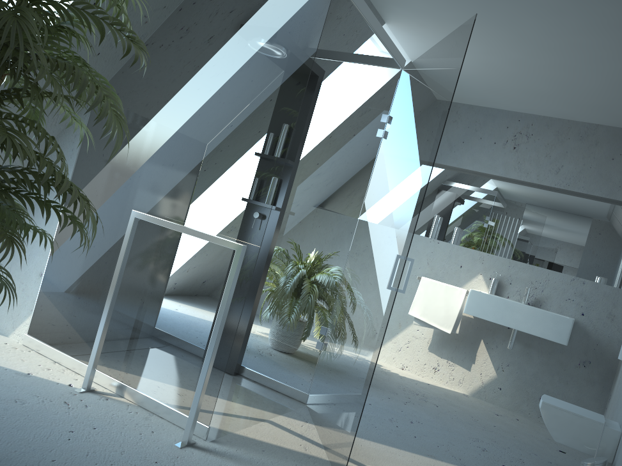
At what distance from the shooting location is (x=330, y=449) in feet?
8.62

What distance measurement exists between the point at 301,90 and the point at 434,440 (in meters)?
2.20

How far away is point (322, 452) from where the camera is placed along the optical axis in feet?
8.82

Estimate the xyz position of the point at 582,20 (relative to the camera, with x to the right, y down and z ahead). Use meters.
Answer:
(1.48, -1.16, 3.09)

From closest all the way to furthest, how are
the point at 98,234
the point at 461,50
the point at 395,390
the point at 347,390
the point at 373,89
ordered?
the point at 461,50, the point at 347,390, the point at 98,234, the point at 373,89, the point at 395,390

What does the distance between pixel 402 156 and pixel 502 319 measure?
2.23 meters

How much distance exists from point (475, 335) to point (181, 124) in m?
3.34

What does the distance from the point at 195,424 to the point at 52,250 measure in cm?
109

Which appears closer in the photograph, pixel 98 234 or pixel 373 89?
pixel 98 234

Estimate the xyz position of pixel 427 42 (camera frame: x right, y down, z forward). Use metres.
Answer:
(0.83, -1.35, 4.01)

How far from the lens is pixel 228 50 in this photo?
104 inches

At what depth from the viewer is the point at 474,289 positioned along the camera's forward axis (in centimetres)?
473

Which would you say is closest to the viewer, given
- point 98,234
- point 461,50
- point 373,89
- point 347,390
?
point 461,50

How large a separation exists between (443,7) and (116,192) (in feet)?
7.18

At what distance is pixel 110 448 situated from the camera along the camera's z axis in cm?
213

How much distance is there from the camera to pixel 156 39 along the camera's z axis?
283cm

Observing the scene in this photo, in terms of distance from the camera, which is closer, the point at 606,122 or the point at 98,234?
the point at 98,234

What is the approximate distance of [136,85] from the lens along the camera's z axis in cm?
286

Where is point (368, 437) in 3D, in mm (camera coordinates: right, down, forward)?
(312, 1111, 3080)

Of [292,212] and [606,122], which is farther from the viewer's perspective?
[606,122]

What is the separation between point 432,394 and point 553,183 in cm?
204

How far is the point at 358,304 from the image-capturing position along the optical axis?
2.84m

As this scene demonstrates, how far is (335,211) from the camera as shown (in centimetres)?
341
